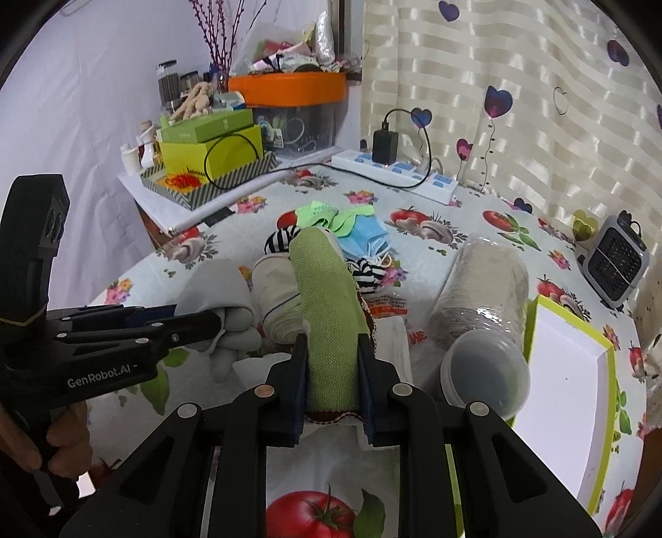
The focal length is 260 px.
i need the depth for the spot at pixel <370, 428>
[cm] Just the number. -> 6.8
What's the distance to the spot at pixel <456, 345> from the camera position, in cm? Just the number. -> 15.0
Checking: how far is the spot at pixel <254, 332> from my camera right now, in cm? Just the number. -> 17.9
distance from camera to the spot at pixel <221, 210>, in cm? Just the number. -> 38.8
